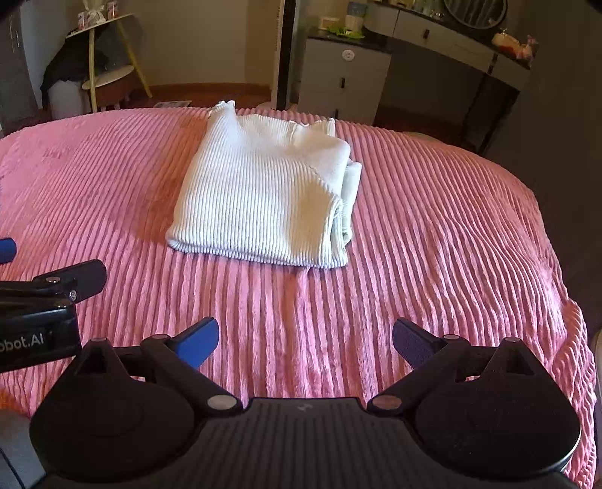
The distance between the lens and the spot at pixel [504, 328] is twenty-seven centimetres.
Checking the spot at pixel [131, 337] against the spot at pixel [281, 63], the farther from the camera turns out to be the spot at pixel [281, 63].
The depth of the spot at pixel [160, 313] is twenty-four centimetres.
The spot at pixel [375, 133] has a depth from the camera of forty-eight centimetres.
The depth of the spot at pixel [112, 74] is one hundred twenty-two centimetres.
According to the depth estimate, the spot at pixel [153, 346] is eight centimetres from the camera.
